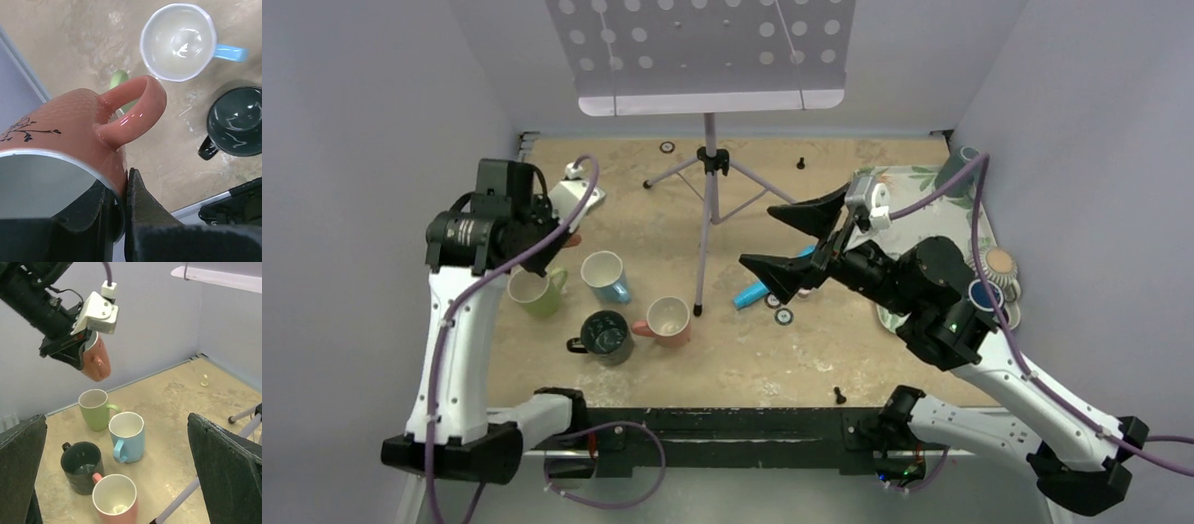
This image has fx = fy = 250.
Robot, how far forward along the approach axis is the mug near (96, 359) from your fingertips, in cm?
approx. 29.8 centimetres
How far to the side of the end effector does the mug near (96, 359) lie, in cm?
3.9 centimetres left
